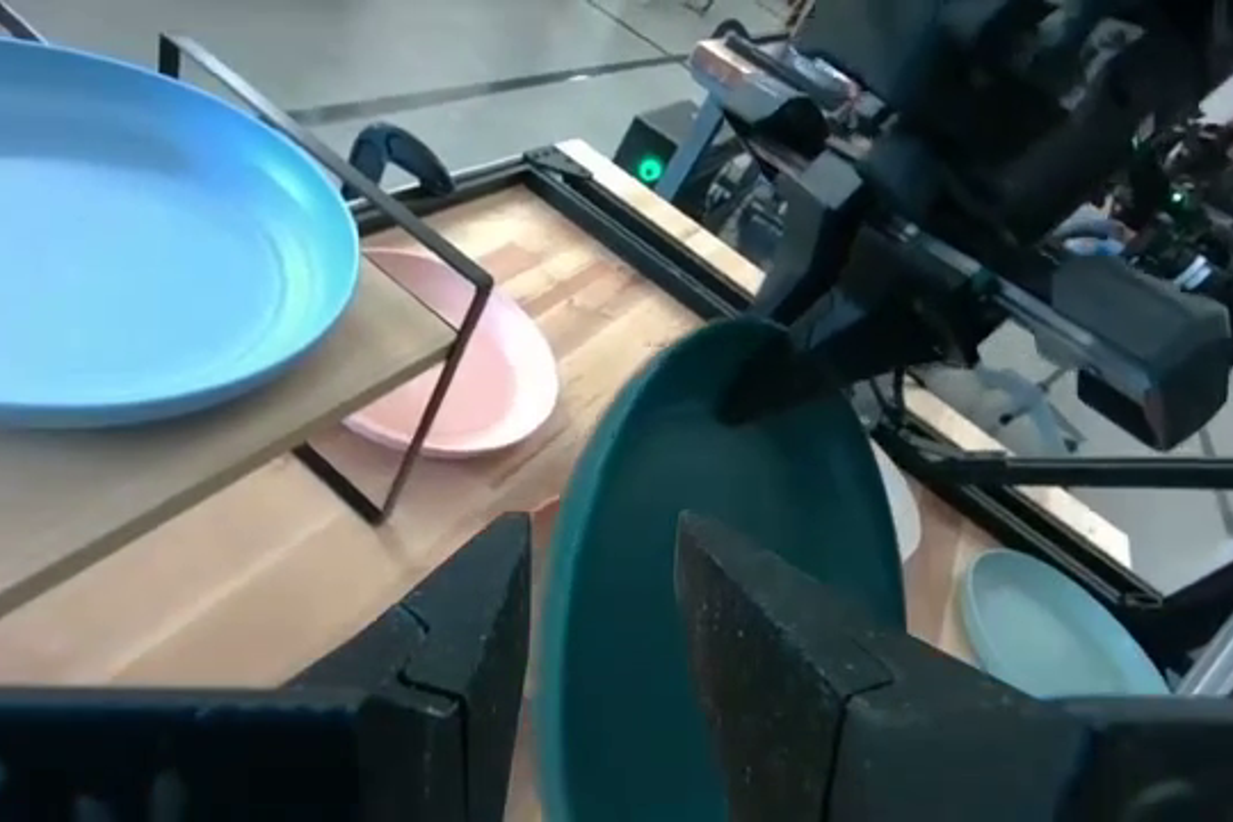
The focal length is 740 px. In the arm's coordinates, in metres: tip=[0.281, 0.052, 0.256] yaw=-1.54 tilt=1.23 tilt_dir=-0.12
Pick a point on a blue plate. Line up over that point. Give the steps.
Blue plate: pixel (87, 238)
Where the gripper would land: below the image
Offset right in the image ≈ -0.143 m
Offset up in the image ≈ 0.165 m
Image right, in the arm's axes = (cos(yaw), sin(yaw)) = (cos(-1.54), sin(-1.54)) = (0.031, -1.000)
Image up, in the arm's axes = (-sin(yaw), cos(yaw)) = (1.000, 0.031)
Move = offset right * image right + offset up * image up = -0.143 * (0.031, -1.000) + 0.165 * (1.000, 0.031) = (0.161, 0.148) m
New position = tip + move = (0.281, 0.052) + (0.161, 0.148) = (0.442, 0.200) m
Distance to move = sqrt(0.161^2 + 0.148^2) = 0.219 m
Already lined up (within 0.02 m)? 0.219 >= 0.02, so no
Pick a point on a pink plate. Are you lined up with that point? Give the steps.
Pink plate: pixel (498, 407)
Where the gripper would land: below the image
Offset right in the image ≈ 0.060 m
Offset up in the image ≈ 0.335 m
Image right, in the arm's axes = (cos(yaw), sin(yaw)) = (cos(-1.54), sin(-1.54)) = (0.031, -1.000)
Image up, in the arm's axes = (-sin(yaw), cos(yaw)) = (1.000, 0.031)
Move = offset right * image right + offset up * image up = 0.060 * (0.031, -1.000) + 0.335 * (1.000, 0.031) = (0.337, -0.050) m
New position = tip + move = (0.281, 0.052) + (0.337, -0.050) = (0.618, 0.002) m
Distance to move = sqrt(0.337^2 + (-0.050)^2) = 0.341 m
Lined up (within 0.02 m)? 0.341 >= 0.02, so no
